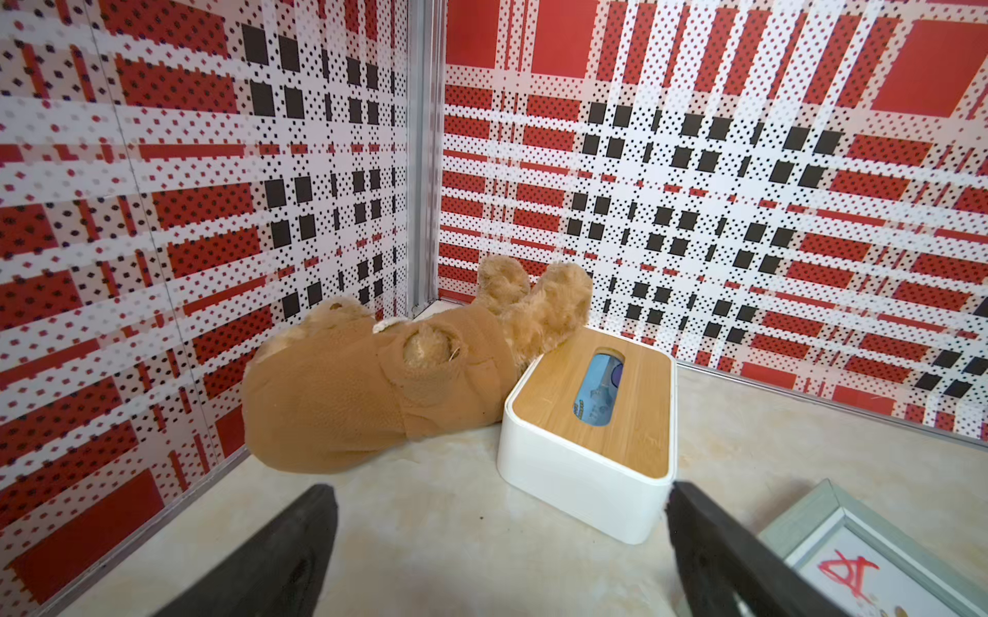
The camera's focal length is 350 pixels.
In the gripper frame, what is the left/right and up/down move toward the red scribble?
255 millimeters to the right; 178 millimeters down

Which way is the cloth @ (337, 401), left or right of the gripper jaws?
left

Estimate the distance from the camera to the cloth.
237 millimeters

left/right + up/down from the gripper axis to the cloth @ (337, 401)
109 millimeters to the left; 74 millimeters down

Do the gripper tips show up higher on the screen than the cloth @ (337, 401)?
no

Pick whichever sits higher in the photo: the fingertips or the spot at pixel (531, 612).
the fingertips

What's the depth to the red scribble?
245 millimeters

